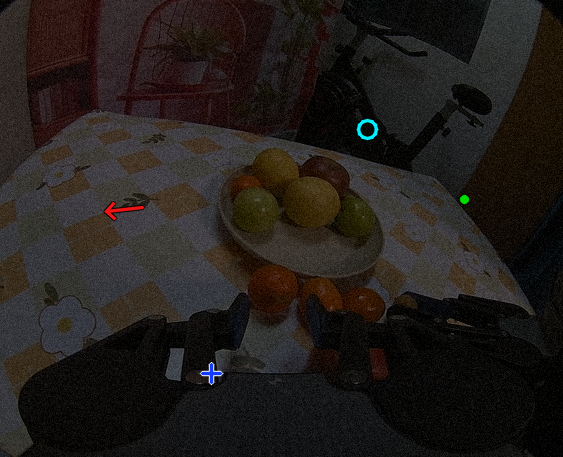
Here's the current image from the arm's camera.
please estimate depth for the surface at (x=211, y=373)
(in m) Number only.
0.064
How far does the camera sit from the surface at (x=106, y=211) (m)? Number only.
0.246
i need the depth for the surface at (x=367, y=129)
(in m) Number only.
1.198
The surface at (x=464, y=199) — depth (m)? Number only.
0.751
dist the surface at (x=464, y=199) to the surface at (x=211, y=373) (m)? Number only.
0.987
